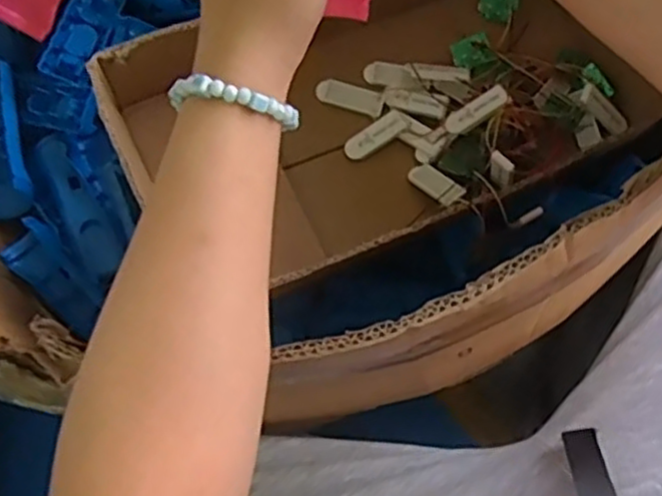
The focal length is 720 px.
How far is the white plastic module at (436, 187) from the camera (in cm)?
61.7
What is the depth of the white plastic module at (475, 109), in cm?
62.5
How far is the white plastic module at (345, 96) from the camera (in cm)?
65.1
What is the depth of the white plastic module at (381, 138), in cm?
63.5
